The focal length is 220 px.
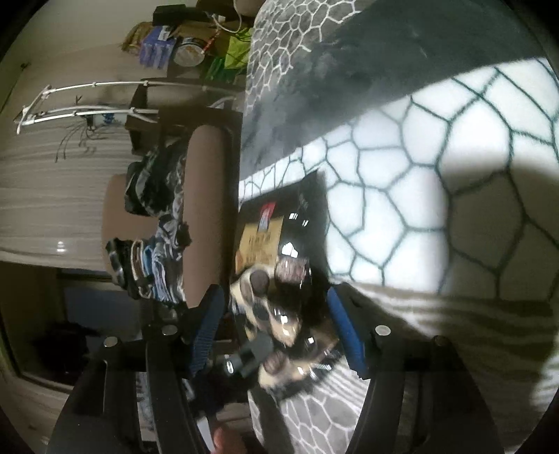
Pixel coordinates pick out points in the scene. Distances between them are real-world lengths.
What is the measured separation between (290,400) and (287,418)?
0.034 m

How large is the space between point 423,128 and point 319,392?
0.585 feet

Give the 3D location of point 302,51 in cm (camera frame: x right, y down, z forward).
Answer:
(2.7, -17.9, 15.5)

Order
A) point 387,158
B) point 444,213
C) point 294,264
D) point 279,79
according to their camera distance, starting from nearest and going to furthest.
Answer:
point 444,213 < point 387,158 < point 294,264 < point 279,79

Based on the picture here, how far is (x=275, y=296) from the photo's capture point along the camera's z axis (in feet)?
0.456

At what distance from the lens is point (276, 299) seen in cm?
13.8

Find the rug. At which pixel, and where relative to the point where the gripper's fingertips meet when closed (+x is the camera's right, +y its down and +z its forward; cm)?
(436, 174), offset (6.7, -6.1, -5.9)

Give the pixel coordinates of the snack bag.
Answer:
(276, 251)

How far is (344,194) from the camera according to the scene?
0.395 ft

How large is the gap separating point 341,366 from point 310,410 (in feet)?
0.215

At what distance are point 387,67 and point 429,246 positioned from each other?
100 mm

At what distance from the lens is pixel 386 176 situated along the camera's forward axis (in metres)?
0.094

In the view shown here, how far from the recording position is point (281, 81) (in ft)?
0.624

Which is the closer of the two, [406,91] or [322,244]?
[406,91]

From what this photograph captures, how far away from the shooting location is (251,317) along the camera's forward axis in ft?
0.492

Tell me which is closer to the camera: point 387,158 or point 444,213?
point 444,213

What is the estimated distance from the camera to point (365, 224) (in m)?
0.107

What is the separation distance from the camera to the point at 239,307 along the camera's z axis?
16.3 centimetres

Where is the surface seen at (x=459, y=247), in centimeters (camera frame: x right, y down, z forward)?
(7.2, 0.5, 6.1)
